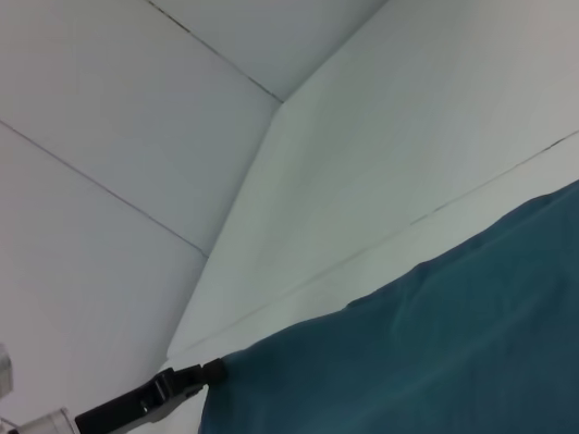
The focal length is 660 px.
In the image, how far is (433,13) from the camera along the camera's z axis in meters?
0.87

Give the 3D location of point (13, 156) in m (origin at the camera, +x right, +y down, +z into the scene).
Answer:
(-0.429, -0.095, 1.027)

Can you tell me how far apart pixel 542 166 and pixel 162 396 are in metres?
0.35

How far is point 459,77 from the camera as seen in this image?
0.68 metres

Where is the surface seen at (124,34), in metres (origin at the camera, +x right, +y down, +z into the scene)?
(-0.300, -0.332, 1.201)

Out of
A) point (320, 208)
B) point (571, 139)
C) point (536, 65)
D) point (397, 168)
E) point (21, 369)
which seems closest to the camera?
point (571, 139)

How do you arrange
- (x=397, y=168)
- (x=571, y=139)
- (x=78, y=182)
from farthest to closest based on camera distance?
(x=78, y=182) > (x=397, y=168) > (x=571, y=139)

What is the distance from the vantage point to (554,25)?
576 mm

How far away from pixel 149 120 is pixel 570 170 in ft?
2.84

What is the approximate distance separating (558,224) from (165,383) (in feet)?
1.10

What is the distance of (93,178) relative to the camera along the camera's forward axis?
1.08 metres

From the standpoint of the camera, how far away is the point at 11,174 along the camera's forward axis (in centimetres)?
101.6

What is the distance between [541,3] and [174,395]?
19.06 inches

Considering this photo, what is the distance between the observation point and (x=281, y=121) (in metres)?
1.27

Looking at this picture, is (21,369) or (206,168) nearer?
(21,369)

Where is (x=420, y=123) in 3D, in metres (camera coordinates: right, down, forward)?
(0.138, -0.099, 0.698)

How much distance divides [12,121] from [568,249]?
90.2 centimetres

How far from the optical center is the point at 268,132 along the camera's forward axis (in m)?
1.31

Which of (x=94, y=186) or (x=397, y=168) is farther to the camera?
(x=94, y=186)

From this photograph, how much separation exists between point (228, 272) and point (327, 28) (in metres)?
0.48

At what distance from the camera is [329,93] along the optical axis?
1.09 m

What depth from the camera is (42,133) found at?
3.491ft

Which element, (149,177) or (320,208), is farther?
(149,177)
